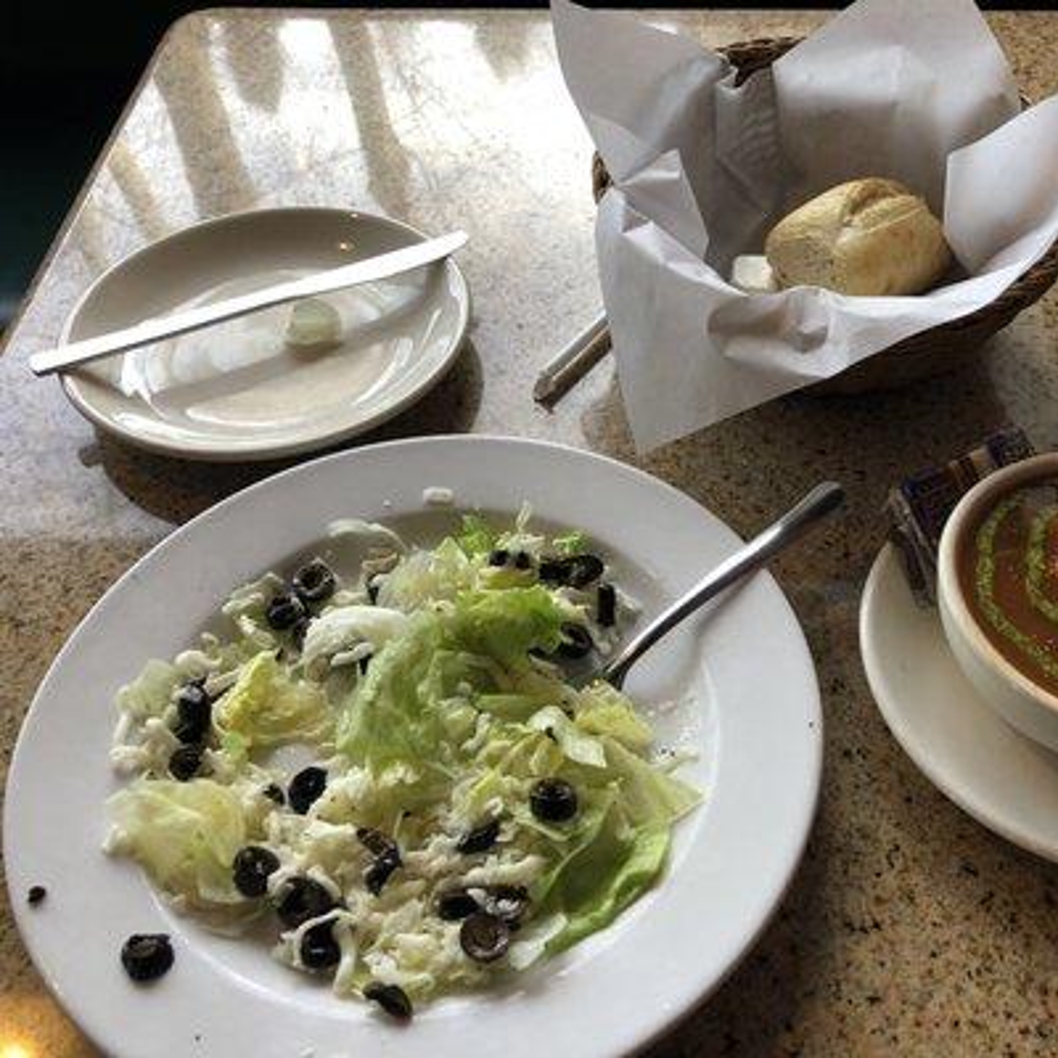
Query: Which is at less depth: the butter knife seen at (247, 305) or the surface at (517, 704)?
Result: the surface at (517, 704)
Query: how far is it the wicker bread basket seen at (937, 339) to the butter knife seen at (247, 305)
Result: 29.9 centimetres
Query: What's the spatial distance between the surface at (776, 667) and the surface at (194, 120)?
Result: 50.1 centimetres
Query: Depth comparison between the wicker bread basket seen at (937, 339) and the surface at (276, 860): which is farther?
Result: the wicker bread basket seen at (937, 339)
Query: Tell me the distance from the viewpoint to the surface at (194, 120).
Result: 96.1 centimetres
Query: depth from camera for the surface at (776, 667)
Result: 64.5 centimetres
